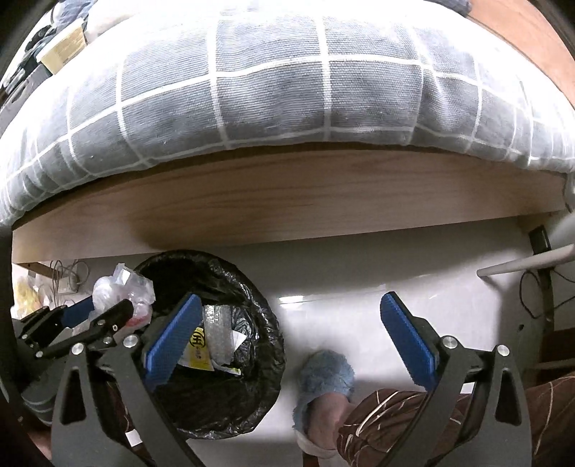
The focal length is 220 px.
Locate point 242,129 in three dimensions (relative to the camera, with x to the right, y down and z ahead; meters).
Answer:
(-0.023, -0.048, 0.091)

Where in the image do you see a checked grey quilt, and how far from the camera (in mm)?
(273, 90), 79 mm

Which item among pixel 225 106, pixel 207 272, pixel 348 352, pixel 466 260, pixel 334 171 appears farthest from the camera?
pixel 466 260

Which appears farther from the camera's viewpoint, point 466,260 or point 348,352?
point 466,260

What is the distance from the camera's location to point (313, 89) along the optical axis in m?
0.08

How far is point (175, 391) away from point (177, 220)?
1.010 ft

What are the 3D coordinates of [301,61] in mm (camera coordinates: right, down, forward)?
(4, -72, 72)

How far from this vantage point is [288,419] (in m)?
0.39

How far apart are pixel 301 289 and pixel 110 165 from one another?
1.537 ft

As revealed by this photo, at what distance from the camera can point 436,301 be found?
491mm

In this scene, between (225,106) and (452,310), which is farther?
(452,310)

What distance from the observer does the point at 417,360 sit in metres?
0.07

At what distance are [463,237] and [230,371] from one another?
757 millimetres

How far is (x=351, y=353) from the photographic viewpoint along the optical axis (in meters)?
0.45

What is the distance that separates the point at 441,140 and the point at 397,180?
8.1cm

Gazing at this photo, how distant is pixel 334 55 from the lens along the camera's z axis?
0.232 ft

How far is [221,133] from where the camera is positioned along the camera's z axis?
0.09m

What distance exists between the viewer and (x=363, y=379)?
16.71 inches
